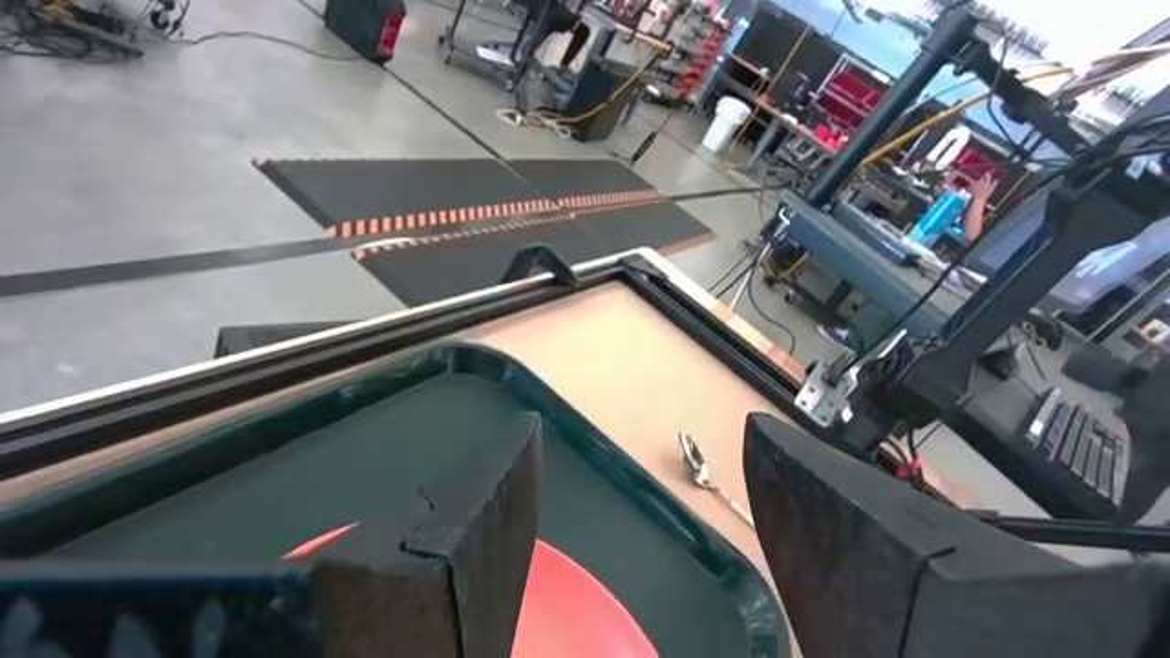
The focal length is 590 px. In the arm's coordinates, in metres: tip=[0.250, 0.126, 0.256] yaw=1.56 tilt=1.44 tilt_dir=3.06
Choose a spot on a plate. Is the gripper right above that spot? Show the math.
Plate: pixel (585, 613)
Spot straight below the gripper: below the image
Offset right in the image ≈ 0.104 m
Offset up in the image ≈ 0.146 m
Image right, in the arm's axes = (cos(yaw), sin(yaw)) = (cos(1.56), sin(1.56)) = (0.011, 1.000)
Image up, in the arm's axes = (-sin(yaw), cos(yaw)) = (-1.000, 0.011)
Move = offset right × image right + offset up × image up = 0.104 × (0.011, 1.000) + 0.146 × (-1.000, 0.011) = (-0.145, 0.106) m
Goal = tip + move = (0.250, 0.126) + (-0.145, 0.106) = (0.105, 0.232) m
Length of the move = √((-0.145)² + 0.106²) = 0.180 m
Lined up (within 0.02 m)? 0.180 ≥ 0.02, so no
